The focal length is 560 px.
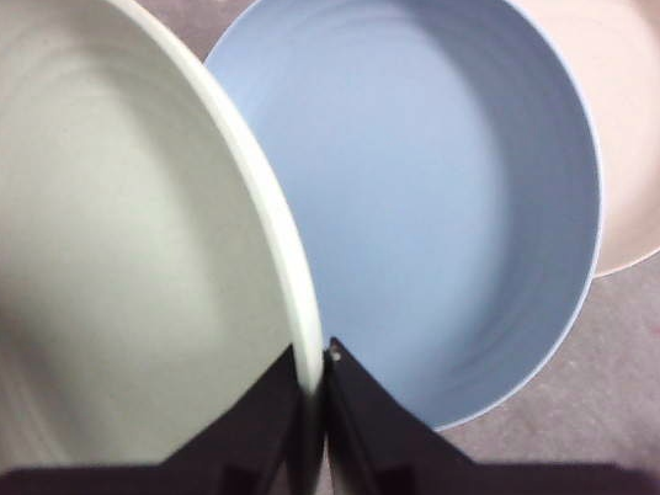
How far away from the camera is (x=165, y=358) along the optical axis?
167 millimetres

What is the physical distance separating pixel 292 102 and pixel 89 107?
0.12 m

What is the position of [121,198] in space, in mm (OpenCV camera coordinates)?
(-61, -14, 164)

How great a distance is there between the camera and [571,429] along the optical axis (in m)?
0.34

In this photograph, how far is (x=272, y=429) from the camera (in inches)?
3.50

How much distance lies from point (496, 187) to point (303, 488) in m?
0.15

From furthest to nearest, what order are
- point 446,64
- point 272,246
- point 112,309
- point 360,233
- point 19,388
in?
point 360,233, point 446,64, point 19,388, point 112,309, point 272,246

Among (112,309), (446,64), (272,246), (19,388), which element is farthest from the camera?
(446,64)

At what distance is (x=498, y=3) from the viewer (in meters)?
0.20

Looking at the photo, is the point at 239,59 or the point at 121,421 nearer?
the point at 121,421

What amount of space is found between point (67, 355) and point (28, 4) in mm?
111

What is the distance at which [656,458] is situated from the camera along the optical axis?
0.35m

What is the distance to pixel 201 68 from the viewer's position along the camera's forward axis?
11.0 cm

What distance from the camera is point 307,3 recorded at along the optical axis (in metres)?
0.24

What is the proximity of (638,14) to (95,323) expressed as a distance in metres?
0.32

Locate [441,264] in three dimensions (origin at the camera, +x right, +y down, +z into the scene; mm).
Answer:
(47, 7, 239)

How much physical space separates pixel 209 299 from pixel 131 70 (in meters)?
0.06

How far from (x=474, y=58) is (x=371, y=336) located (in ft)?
0.41

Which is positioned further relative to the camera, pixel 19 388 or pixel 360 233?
pixel 360 233

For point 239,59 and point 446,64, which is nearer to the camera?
point 446,64

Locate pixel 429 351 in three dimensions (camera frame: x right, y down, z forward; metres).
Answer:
(0.042, 0.045, 0.241)

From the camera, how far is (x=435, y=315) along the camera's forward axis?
241 mm

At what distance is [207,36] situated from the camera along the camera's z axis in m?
0.42
